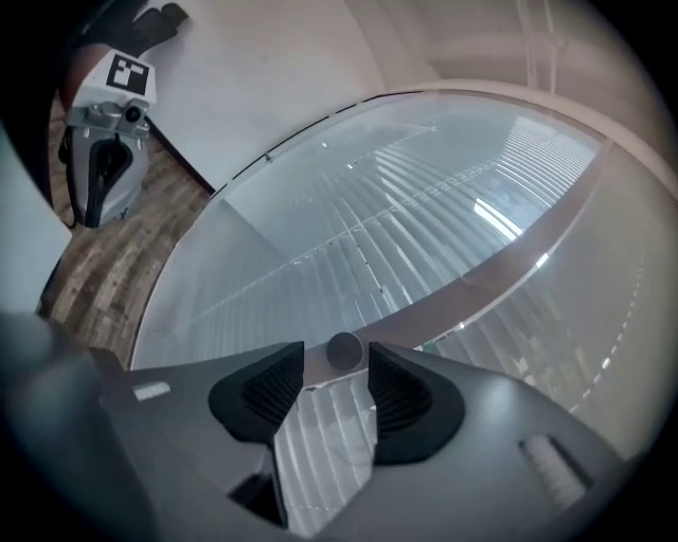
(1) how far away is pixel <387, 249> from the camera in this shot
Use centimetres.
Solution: 19.0cm
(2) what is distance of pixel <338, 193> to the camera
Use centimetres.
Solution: 31.6cm
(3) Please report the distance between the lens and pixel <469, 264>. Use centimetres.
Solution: 13.3cm
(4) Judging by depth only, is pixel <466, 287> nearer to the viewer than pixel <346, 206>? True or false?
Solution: true
